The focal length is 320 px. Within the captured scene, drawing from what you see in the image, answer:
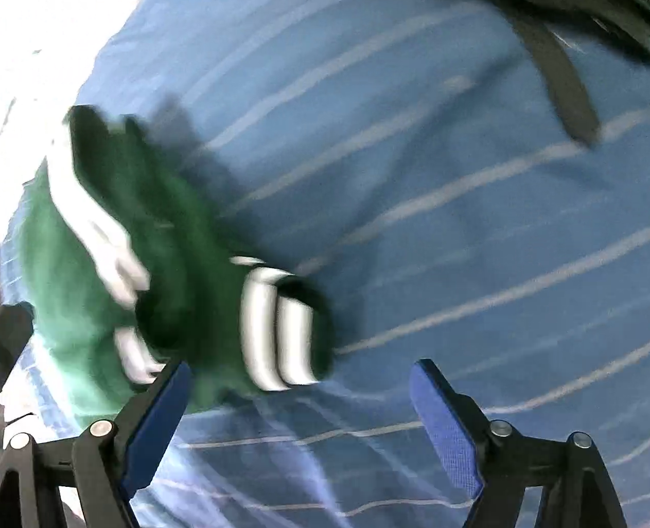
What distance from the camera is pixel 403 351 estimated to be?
22.1 centimetres

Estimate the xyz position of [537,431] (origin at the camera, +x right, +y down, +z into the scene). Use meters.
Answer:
(0.172, 0.129, 0.181)

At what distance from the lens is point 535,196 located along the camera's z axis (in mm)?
169

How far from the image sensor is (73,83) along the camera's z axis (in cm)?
42.7

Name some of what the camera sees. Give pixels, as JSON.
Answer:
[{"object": "strap", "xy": [555, 62]}, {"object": "sheet", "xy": [482, 237]}]

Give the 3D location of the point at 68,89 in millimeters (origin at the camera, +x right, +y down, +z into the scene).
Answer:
(-557, -400, 441)

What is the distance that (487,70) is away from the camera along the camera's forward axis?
6.65 inches

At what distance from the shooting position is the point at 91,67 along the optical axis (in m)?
0.391

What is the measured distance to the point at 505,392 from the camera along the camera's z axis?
7.63 inches

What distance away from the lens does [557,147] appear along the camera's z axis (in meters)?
0.155

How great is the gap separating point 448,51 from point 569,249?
0.159m

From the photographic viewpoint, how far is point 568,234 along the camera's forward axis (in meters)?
0.158
